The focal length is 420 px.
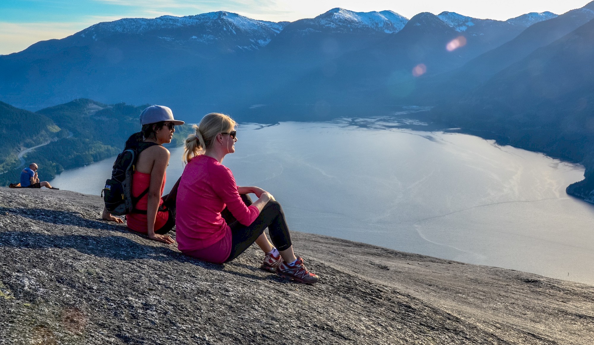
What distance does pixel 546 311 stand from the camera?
5465 millimetres

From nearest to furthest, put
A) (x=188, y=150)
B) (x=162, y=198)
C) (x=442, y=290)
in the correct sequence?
1. (x=188, y=150)
2. (x=162, y=198)
3. (x=442, y=290)

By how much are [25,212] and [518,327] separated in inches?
197

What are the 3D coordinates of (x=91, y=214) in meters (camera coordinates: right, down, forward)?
(-2.38, 0.49, 4.83)

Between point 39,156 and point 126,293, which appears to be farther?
point 39,156

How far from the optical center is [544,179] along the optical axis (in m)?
59.8

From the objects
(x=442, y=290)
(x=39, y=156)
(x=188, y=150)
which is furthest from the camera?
(x=39, y=156)

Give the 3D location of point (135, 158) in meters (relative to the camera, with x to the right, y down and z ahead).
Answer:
(-1.47, -0.13, 3.80)

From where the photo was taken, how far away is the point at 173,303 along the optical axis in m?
2.83

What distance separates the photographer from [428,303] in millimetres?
4117

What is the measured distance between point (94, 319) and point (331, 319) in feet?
5.49

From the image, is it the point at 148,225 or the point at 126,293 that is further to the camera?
the point at 148,225

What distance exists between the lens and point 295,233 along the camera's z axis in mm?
11656

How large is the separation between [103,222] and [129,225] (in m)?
0.42

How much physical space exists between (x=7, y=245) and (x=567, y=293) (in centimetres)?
798

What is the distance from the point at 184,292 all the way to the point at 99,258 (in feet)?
2.56

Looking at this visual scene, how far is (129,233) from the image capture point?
13.6 feet

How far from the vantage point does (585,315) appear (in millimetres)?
5469

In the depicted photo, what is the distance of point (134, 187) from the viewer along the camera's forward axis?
3.88m

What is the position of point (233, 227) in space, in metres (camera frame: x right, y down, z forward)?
(-0.55, 0.49, 3.64)

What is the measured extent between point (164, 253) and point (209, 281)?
2.29ft

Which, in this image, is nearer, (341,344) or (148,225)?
(341,344)

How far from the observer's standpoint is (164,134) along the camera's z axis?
12.9ft
